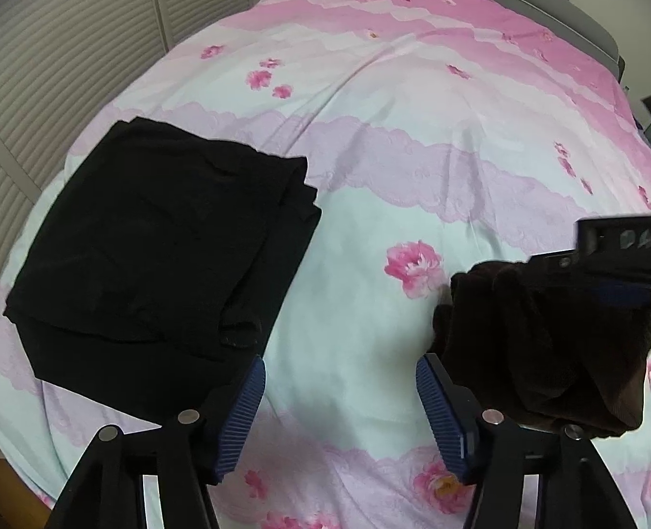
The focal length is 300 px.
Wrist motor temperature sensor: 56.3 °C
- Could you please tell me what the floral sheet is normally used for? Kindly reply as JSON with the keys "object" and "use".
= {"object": "floral sheet", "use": "covering a bed"}
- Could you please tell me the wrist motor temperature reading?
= 56.3 °C
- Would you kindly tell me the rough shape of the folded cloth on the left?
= Roughly rectangular
- In terms of distance to the camera, which is greater: the bed cover at pixel [368, 196] or pixel [218, 510]?
= bed cover at pixel [368, 196]
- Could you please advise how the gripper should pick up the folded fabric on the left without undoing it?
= Grip all layers together, lift gently
- Depth difference? pixel [473, 288] vs. the spot at pixel [541, 342]. (in millimetres) No need to be exact.
= 49
